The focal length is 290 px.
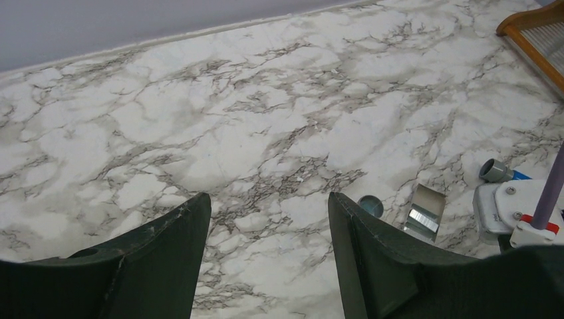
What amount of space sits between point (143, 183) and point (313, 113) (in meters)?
0.251

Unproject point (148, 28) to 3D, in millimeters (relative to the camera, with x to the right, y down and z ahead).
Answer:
(-220, -217, 463)

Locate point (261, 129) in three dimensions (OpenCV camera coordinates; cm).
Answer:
(-3.3, -4.7, 40.9)

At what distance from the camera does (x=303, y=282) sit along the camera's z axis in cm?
32.1

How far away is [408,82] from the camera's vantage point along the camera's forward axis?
0.473 m

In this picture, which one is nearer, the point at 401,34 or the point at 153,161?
the point at 153,161

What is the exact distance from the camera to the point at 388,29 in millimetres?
532

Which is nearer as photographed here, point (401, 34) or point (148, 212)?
point (148, 212)

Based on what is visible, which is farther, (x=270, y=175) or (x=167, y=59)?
(x=167, y=59)

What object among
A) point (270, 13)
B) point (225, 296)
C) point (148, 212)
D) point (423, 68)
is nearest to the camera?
point (225, 296)

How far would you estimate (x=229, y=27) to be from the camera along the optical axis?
504 millimetres

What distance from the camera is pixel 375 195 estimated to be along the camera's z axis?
14.76 inches

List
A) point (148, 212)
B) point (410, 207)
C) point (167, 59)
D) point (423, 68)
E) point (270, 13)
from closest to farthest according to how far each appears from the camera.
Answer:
point (148, 212)
point (410, 207)
point (167, 59)
point (423, 68)
point (270, 13)

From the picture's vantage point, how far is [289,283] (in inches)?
12.58

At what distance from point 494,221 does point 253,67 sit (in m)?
0.382

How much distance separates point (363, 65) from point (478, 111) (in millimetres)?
197

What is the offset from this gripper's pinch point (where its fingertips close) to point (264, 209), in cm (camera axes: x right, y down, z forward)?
(-1.8, 3.9, 20.7)

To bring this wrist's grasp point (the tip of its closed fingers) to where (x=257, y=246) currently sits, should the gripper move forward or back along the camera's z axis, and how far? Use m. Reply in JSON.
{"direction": "forward", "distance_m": 0.186}

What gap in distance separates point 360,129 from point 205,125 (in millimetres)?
224

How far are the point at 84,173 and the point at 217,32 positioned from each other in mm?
305

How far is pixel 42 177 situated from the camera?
354 mm

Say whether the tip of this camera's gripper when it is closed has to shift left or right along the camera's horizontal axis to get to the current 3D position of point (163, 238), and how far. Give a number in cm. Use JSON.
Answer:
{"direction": "left", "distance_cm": 3.0}

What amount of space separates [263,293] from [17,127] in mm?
392

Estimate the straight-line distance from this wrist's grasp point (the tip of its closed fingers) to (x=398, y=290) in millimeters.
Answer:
91

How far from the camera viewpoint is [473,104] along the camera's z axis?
1.514 feet

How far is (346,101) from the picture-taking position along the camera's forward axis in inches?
17.49

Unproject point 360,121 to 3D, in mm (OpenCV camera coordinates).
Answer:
(112, -62, 429)
